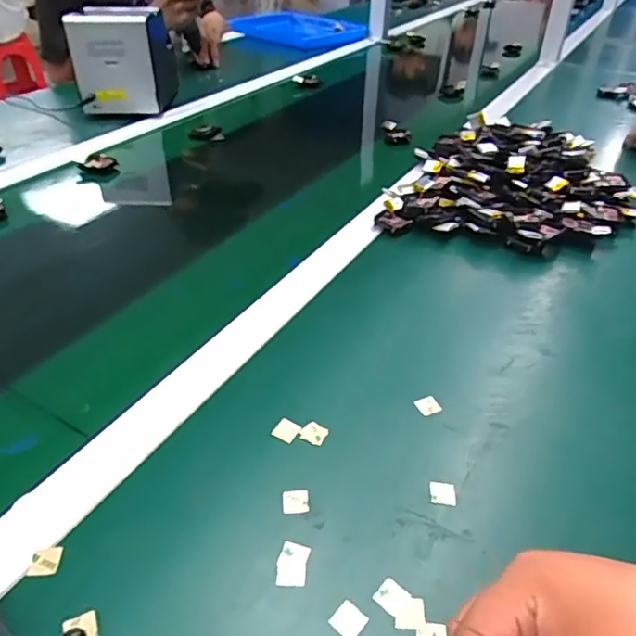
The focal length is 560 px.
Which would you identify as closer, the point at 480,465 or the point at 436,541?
the point at 436,541

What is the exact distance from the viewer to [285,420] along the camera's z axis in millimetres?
397

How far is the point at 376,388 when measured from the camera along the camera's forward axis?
1.416 ft

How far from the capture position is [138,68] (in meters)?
0.866

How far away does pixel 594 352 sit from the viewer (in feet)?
1.545

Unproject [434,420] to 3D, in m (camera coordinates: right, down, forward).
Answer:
(0.085, 0.075, 0.410)

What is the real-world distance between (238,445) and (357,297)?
195 mm

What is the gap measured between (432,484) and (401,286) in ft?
0.733

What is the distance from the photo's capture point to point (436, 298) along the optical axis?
0.527m

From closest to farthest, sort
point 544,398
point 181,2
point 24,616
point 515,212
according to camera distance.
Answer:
point 24,616 < point 544,398 < point 515,212 < point 181,2

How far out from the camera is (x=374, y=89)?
4.754 feet

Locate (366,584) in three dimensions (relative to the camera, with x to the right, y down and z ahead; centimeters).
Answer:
(2.7, 14.7, 31.0)

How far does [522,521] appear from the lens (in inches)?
13.57

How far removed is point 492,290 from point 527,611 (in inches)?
13.91

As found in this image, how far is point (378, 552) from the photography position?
0.326m

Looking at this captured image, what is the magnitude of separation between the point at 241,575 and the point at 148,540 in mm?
58

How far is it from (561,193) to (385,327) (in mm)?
314

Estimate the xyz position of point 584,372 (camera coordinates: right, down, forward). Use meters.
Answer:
(0.216, 0.044, 0.451)

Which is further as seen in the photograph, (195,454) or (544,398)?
(544,398)

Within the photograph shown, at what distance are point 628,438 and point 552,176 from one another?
0.372 m

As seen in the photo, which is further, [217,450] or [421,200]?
[421,200]

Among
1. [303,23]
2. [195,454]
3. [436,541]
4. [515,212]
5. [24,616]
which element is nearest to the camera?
[24,616]

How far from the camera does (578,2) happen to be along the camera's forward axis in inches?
83.58
